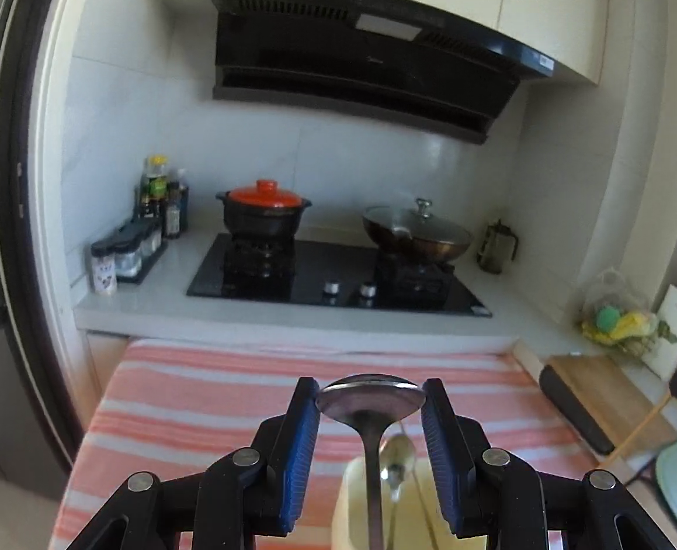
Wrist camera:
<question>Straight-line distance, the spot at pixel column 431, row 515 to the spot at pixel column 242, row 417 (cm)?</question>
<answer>32.8 cm</answer>
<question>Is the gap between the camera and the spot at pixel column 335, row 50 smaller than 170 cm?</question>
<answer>Yes</answer>
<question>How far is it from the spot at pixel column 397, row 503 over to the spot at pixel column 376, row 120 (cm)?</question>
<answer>109.9 cm</answer>
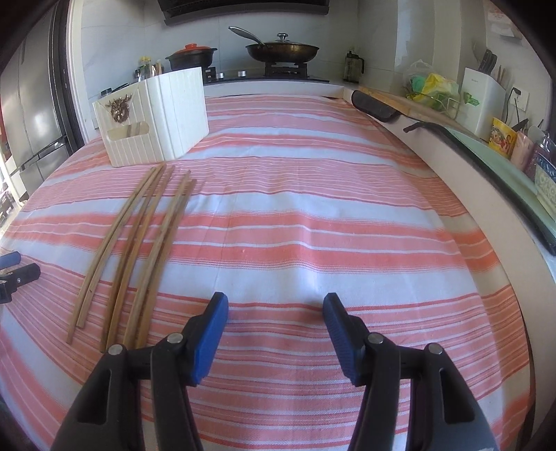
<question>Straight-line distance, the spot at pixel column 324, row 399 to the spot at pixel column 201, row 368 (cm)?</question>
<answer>6.3 cm</answer>
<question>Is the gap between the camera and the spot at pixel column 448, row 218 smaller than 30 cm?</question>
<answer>Yes</answer>
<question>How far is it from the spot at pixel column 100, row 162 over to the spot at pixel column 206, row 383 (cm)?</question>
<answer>42.6 cm</answer>
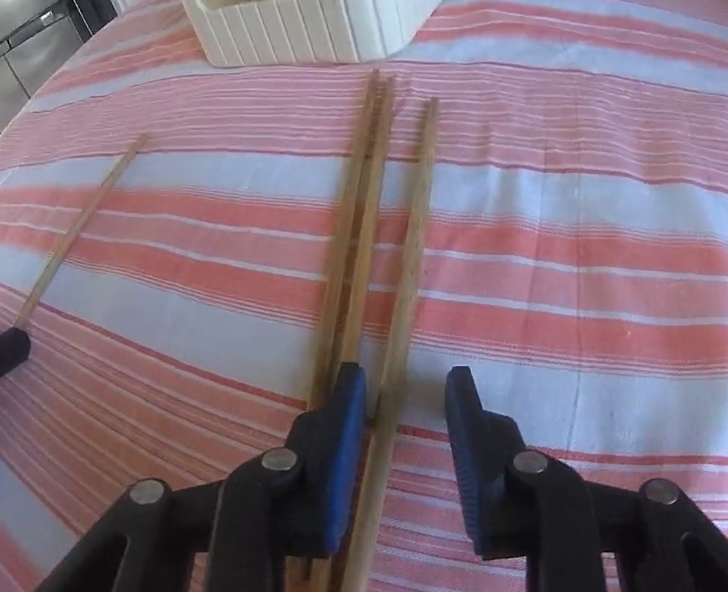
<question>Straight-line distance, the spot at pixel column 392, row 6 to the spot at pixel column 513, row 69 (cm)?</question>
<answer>7.7 cm</answer>
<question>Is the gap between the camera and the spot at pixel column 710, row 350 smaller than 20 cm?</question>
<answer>Yes</answer>
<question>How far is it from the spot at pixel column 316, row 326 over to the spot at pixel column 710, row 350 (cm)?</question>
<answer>13.4 cm</answer>
